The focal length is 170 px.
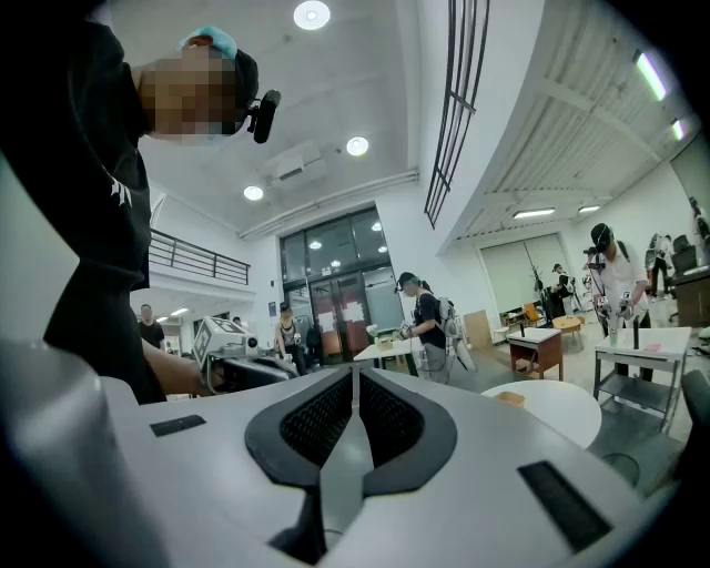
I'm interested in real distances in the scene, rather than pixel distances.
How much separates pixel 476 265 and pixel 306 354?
16.463 feet

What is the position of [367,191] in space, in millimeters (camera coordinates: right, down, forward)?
(343, -2850, 4593)

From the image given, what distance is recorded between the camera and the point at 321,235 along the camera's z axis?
17.189ft

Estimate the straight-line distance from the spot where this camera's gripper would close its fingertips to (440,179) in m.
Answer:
3.820

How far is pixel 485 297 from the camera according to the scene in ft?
11.661

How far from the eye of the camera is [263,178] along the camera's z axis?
4066mm

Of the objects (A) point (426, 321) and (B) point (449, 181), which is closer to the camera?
(A) point (426, 321)

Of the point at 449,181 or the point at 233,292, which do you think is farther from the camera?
the point at 233,292

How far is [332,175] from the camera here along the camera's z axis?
14.617 ft

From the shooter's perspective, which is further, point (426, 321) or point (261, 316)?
point (261, 316)

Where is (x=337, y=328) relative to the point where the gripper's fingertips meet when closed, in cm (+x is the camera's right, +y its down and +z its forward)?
(-50.8, 112.7, 447.8)

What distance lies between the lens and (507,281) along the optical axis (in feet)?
11.387

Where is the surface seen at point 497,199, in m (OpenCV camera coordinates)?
(2.380, -1.479, 2.133)

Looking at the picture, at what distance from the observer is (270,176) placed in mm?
4113

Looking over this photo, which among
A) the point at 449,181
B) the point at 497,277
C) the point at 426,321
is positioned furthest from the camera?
the point at 497,277

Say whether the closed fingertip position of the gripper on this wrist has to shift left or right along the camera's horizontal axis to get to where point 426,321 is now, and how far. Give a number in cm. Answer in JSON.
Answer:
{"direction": "right", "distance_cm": 66.1}

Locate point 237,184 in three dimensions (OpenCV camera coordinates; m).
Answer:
(-3.523, -3.047, 3.923)

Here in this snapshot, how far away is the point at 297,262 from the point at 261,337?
266.8cm

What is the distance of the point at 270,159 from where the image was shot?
331.2 cm

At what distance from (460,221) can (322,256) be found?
3856 mm

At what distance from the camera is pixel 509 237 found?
3.588 metres

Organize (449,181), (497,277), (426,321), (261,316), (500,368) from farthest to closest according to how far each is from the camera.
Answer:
(261,316)
(497,277)
(449,181)
(500,368)
(426,321)

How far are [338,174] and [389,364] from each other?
532.0cm

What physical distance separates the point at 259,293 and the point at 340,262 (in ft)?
9.336

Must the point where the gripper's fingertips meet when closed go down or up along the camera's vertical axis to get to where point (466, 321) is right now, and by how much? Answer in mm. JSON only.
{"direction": "down", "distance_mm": 773}

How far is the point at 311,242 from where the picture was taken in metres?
5.280

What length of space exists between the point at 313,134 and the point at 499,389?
545.3 cm
